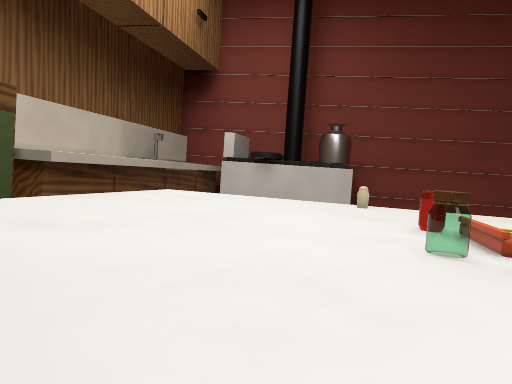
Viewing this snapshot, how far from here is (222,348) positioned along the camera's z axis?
0.757 ft

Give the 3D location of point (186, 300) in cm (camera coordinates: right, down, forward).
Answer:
(-5.1, 8.0, 30.9)

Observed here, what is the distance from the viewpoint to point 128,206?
94.9 cm

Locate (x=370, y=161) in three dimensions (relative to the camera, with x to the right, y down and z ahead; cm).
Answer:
(116.2, -31.0, 425.8)

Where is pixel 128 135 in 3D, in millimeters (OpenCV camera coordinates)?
(-1029, -456, 3384)

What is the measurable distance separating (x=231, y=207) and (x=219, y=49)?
3.605 metres

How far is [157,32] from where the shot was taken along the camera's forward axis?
3.277 meters

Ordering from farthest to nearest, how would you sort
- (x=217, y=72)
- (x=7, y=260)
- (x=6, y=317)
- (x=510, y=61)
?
(x=217, y=72), (x=510, y=61), (x=7, y=260), (x=6, y=317)

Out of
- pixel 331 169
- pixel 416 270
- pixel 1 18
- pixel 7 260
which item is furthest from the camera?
pixel 331 169

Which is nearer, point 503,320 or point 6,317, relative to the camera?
point 6,317

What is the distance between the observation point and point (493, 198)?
401.1cm

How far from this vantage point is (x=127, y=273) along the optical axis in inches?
14.69

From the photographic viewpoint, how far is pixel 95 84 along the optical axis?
313.9cm

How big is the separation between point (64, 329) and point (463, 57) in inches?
179.08

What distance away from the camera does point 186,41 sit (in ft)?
11.614

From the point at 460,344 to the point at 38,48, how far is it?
2.891 metres

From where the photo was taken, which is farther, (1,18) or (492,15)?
(492,15)

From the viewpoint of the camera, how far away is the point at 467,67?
13.213ft

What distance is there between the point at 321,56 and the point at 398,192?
1.600m

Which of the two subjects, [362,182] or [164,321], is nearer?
[164,321]

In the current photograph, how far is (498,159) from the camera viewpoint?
399.0 centimetres

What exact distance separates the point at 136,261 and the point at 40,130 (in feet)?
7.730

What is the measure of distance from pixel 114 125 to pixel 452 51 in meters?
3.213
